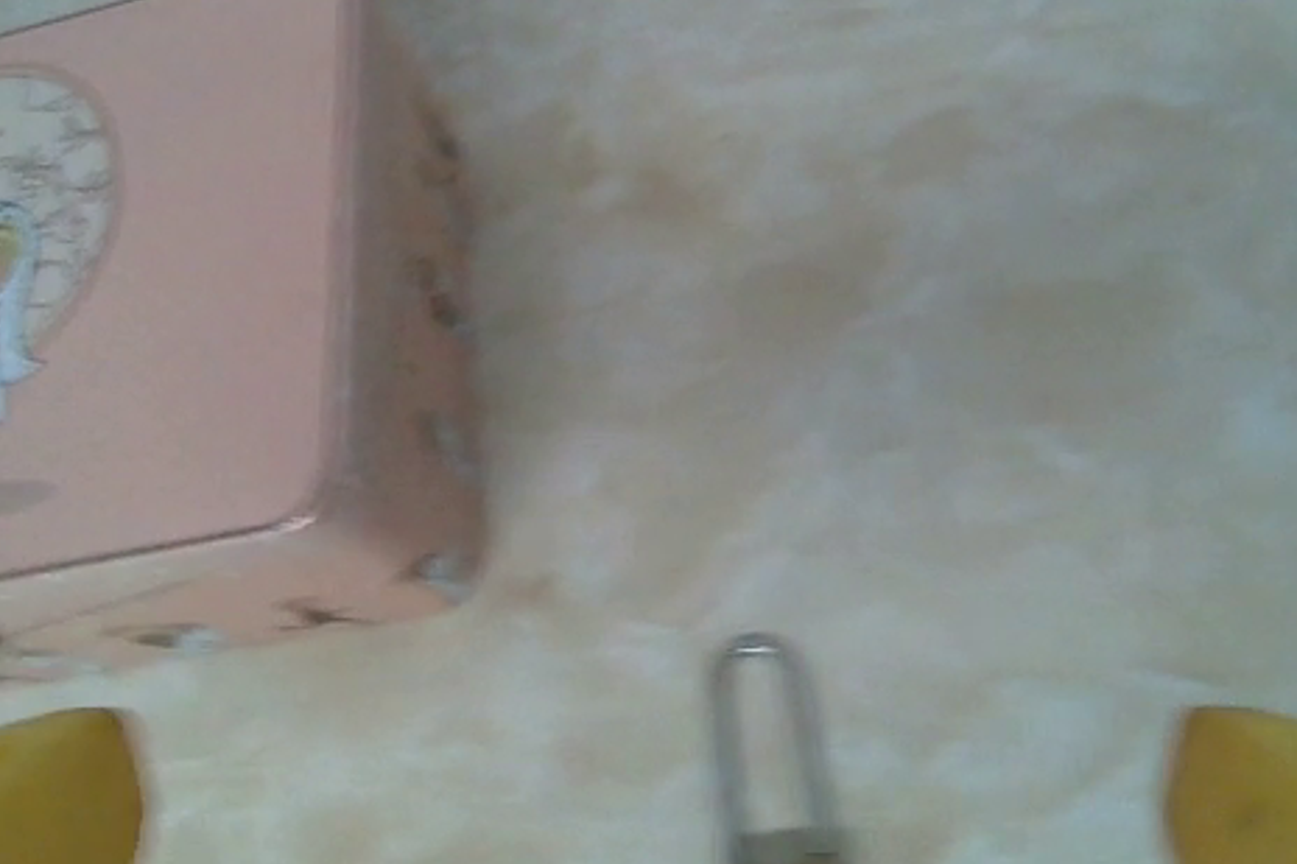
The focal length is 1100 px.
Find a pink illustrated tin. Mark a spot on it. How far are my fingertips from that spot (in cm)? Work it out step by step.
Where the fingertips would meet: at (656, 765), depth ≈ 9.3 cm
Pink illustrated tin: at (62, 311), depth ≈ 27.5 cm
Ahead = object depth − fingertip depth = 27.5 − 9.3 = 18.2 cm
Right of the fingertips ≈ -14.8 cm
Down from the fingertips ≈ -4.5 cm
Distance = √(ahead² + right² + down²) = √(18.2² + (-14.8)² + (-4.5)²) = 23.9 cm
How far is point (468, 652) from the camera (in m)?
0.302
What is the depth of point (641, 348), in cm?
33.2
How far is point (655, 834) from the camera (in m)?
0.271
